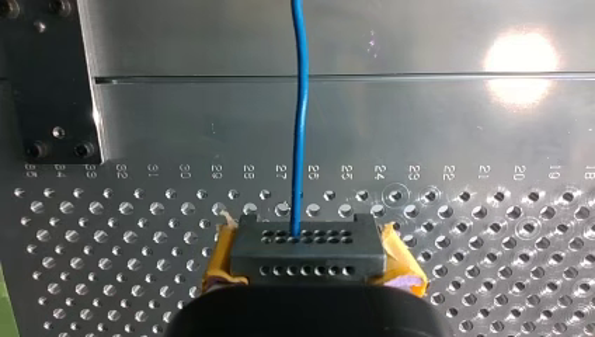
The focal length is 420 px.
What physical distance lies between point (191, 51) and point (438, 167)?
0.158 m

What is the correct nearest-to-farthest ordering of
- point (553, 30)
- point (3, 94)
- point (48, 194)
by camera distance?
1. point (553, 30)
2. point (3, 94)
3. point (48, 194)

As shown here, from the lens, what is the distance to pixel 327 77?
0.785 ft

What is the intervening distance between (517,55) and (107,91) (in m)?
0.232

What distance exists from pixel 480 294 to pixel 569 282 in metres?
0.054

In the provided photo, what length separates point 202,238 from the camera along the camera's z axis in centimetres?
27.4

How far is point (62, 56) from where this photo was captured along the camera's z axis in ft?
0.794

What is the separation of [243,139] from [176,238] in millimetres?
81

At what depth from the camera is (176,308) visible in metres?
0.291

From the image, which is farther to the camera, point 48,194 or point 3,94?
point 48,194

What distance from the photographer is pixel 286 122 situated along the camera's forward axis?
0.249 m

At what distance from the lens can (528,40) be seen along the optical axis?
0.743ft

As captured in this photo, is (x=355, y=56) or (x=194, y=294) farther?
(x=194, y=294)

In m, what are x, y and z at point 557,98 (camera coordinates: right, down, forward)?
(0.143, -0.045, 0.234)

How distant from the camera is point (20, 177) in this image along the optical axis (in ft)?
0.887

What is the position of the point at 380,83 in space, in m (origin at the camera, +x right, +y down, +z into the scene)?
(0.046, -0.055, 0.238)

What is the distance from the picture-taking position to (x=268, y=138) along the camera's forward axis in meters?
0.252

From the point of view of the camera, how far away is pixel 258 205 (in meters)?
0.265

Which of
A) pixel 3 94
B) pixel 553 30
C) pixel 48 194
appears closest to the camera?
pixel 553 30

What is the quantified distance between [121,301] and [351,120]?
19.9 centimetres

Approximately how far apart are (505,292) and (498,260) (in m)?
0.024

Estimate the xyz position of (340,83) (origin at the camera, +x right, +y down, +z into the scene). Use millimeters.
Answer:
(23, -55, 240)
